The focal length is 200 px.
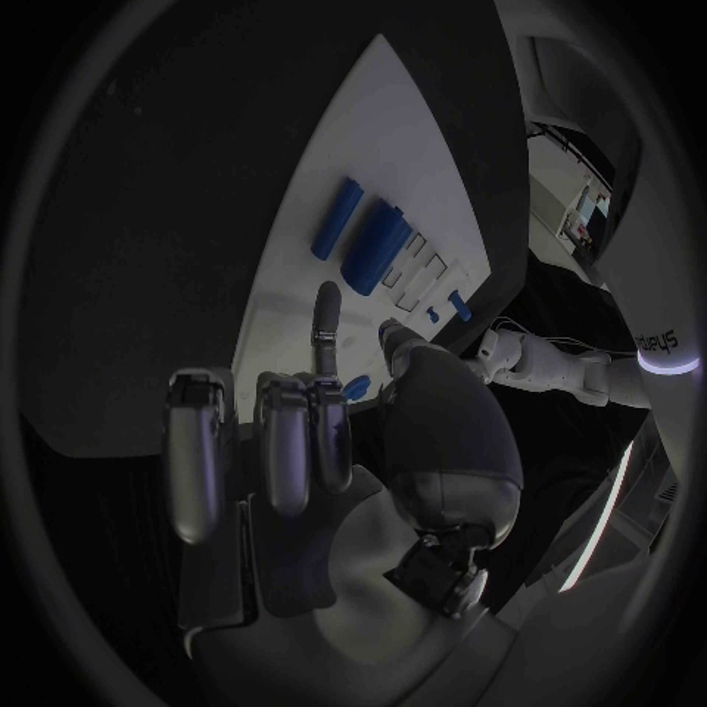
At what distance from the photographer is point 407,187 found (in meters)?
0.140

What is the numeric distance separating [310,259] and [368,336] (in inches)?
5.51

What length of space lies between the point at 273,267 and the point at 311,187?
5.6 centimetres

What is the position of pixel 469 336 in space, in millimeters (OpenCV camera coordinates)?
(406, -44, 596)

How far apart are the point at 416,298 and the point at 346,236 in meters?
0.119

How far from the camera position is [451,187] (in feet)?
0.510

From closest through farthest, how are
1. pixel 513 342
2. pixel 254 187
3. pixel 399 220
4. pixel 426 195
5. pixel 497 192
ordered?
pixel 254 187
pixel 399 220
pixel 426 195
pixel 497 192
pixel 513 342

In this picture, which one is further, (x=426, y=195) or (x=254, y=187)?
(x=426, y=195)

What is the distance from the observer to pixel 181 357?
15.4 cm

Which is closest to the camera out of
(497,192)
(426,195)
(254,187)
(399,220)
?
(254,187)

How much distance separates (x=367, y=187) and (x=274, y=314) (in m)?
0.118

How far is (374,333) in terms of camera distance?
0.907 ft

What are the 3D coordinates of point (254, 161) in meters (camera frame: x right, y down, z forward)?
(-0.055, -0.090, 0.088)

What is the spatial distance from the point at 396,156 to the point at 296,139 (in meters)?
0.074

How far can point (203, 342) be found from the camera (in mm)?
158

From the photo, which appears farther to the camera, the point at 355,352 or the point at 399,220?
the point at 355,352

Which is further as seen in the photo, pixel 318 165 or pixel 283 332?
pixel 283 332

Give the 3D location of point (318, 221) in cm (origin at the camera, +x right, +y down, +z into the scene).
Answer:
(-2.2, -7.7, 13.2)

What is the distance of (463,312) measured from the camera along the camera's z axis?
0.281 meters

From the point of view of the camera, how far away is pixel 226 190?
91 millimetres

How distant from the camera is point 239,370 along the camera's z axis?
8.00 inches

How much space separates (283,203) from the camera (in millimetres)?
112

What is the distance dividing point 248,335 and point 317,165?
134 millimetres
